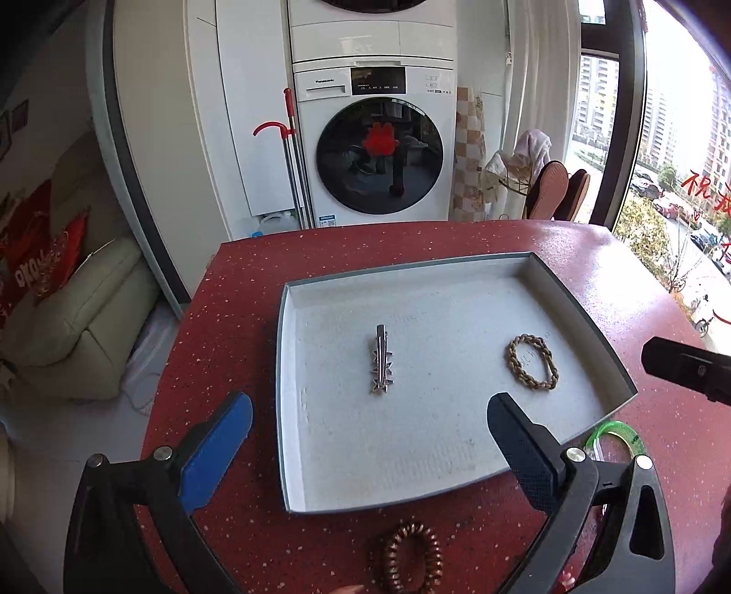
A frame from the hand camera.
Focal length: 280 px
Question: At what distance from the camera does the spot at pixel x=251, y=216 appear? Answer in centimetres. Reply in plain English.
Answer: It's roughly 107.5 cm from the lens.

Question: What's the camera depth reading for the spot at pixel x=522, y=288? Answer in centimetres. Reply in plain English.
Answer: 29.8 cm or so.

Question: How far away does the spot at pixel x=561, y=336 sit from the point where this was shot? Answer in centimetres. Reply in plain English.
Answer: Looks like 24.3 cm.

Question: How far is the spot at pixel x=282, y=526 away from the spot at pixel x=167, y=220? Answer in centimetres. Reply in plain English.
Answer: Around 93.1 cm.

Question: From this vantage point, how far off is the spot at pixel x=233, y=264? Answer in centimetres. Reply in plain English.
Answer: The depth is 37.0 cm.

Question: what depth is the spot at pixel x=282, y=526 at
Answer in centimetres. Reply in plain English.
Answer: The depth is 14.8 cm.

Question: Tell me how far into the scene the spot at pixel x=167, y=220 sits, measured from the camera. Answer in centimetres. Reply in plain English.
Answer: Depth: 71.0 cm.

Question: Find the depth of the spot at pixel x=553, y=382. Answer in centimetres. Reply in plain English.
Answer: I'd say 20.1 cm.

